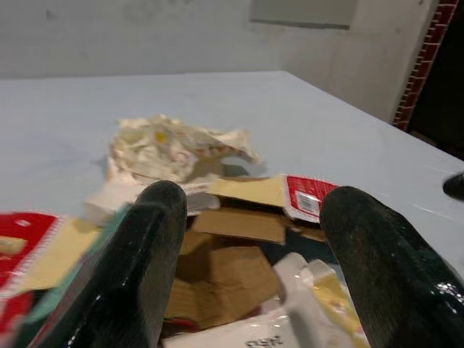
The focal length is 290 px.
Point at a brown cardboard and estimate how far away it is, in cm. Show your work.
Location: (221, 283)
Endpoints: (216, 325), (235, 246)
Size in the image = √((235 − 216)² + (325 − 246)²) = 81 px
Physical size ≈ 4.7 cm
Depth = focal length × physical size ÷ size in the image = 290 × 4.7 ÷ 81 = 16.8 cm
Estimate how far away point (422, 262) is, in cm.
6.2
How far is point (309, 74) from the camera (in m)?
0.853
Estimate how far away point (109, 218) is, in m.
0.206
